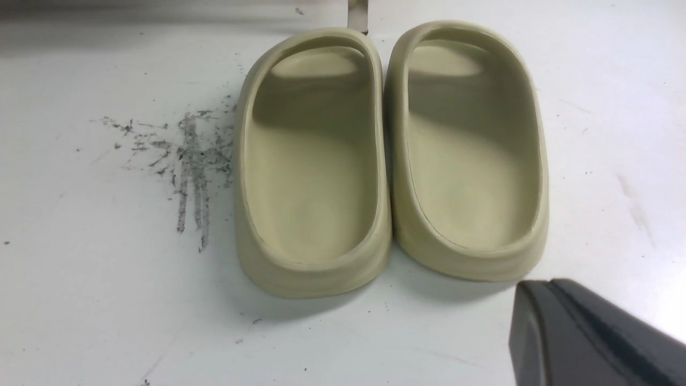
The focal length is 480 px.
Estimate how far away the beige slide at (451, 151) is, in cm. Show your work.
Physical size ≈ 9.6 cm
Edges: (393, 156), (544, 145)
Apparent size = √((544 − 393)² + (156 − 145)²) = 151 px
Depth = focal length × physical size ÷ apparent size = 480 × 9.6 ÷ 151 = 30.5 cm
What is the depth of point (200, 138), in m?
0.370
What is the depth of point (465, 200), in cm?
29.0
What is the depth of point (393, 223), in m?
0.284
